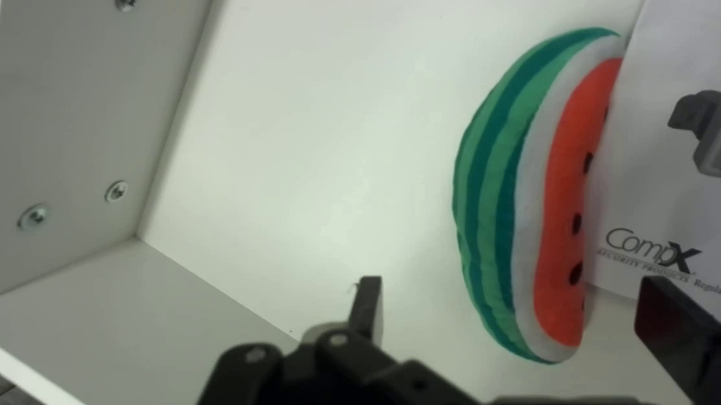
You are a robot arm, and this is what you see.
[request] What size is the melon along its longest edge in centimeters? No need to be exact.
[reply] 12
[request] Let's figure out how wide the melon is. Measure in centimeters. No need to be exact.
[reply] 5
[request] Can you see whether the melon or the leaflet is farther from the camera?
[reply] leaflet
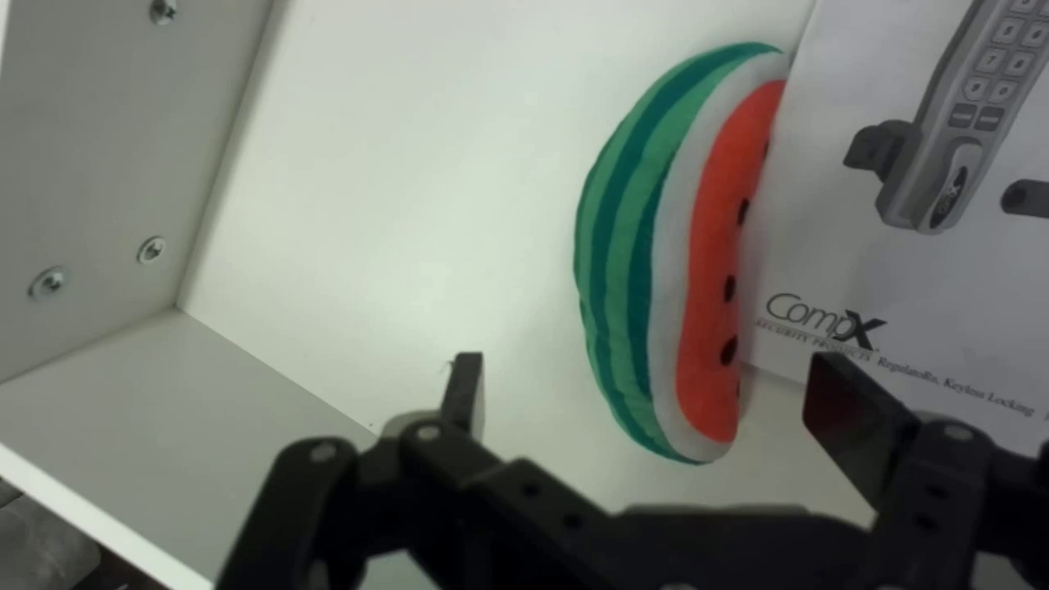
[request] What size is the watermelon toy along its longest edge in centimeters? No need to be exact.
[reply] 12
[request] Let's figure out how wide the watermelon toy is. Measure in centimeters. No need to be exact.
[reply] 5
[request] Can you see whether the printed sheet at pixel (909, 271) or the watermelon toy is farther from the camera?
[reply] printed sheet
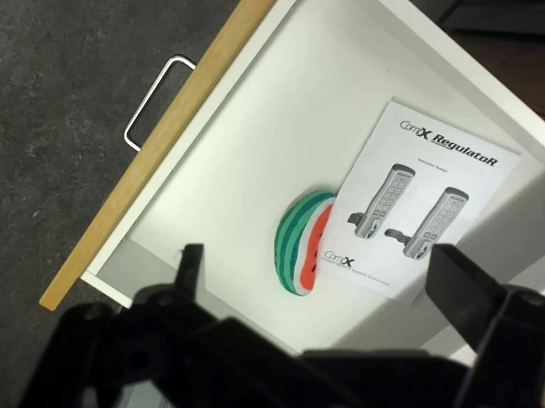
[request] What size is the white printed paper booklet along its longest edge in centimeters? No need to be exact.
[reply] 21
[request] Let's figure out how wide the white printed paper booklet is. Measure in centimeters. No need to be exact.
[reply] 15
